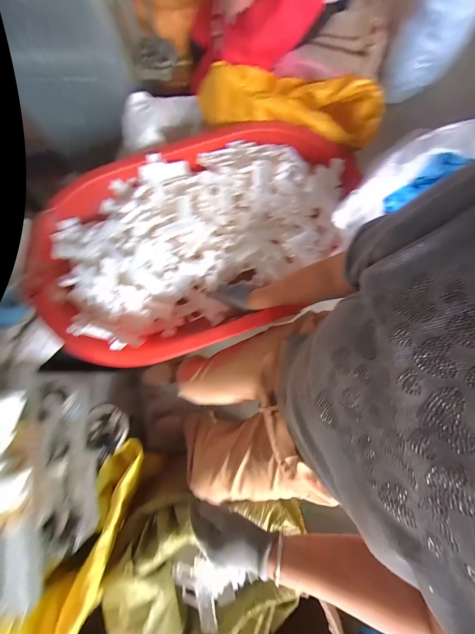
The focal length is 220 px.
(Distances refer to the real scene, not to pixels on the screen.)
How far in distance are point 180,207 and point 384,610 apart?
84.6 cm

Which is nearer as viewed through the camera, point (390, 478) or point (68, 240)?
point (390, 478)

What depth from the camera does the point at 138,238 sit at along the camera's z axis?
2.081 feet

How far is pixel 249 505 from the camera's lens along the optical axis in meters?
0.522

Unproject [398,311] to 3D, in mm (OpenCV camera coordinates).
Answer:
(140, -6, 194)

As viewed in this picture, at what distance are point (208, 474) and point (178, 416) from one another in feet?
1.560

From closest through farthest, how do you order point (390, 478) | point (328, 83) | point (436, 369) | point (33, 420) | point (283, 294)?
point (436, 369) → point (390, 478) → point (33, 420) → point (283, 294) → point (328, 83)

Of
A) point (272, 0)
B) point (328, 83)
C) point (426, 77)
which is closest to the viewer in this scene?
point (272, 0)

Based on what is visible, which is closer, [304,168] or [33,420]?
[33,420]

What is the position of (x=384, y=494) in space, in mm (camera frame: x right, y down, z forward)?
(127, 153, 193)

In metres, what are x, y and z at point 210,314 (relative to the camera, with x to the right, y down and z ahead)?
(-0.081, -0.009, 0.679)

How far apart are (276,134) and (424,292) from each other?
716 millimetres

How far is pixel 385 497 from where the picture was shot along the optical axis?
0.192m

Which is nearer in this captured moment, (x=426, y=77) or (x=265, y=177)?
(x=265, y=177)

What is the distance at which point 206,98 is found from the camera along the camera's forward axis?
0.720 m

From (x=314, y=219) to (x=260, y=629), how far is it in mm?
1050

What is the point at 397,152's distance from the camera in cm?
51.4

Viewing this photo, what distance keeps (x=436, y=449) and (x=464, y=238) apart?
6.07 inches

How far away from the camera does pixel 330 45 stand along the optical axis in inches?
29.37

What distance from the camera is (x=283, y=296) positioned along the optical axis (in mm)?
485

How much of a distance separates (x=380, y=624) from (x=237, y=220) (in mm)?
851

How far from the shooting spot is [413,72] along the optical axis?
1.171 meters

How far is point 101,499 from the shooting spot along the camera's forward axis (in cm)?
59.7
